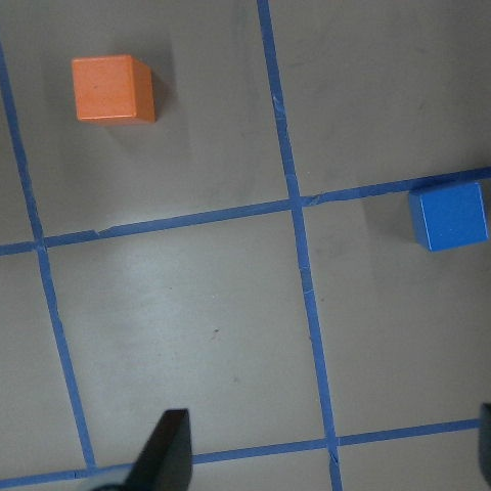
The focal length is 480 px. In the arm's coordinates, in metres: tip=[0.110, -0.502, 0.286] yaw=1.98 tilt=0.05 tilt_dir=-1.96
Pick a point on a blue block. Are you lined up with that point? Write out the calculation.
Blue block: pixel (448, 212)
Where the gripper would land: (320, 282)
Offset right in the image ~ 0.104 m
Offset up in the image ~ 0.064 m
Image right, in the arm's axes = (cos(yaw), sin(yaw)) = (cos(1.98), sin(1.98)) = (-0.398, 0.917)
Image up, in the arm's axes = (-sin(yaw), cos(yaw)) = (-0.917, -0.398)
Move = offset right * image right + offset up * image up = 0.104 * (-0.398, 0.917) + 0.064 * (-0.917, -0.398) = (-0.100, 0.070) m
New position = tip + move = (0.110, -0.502) + (-0.100, 0.070) = (0.010, -0.432) m
Length of the move = sqrt((-0.100)**2 + 0.070**2) = 0.122 m
Lined up (within 0.02 m)? 0.122 >= 0.02, so no
